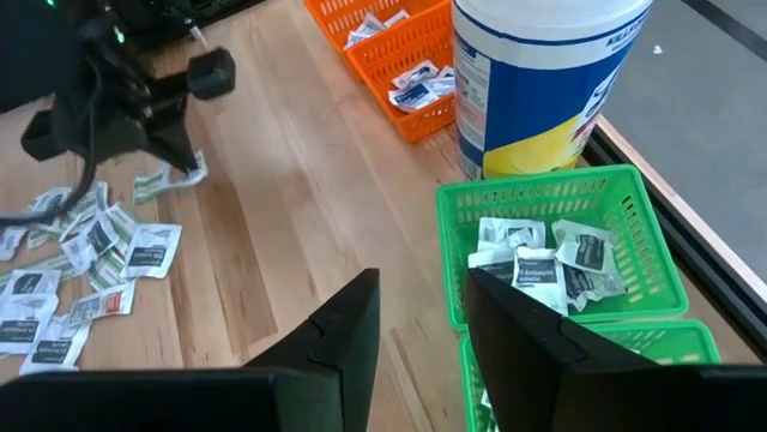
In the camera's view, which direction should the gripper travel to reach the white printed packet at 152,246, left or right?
Left
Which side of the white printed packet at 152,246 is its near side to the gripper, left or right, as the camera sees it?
Right
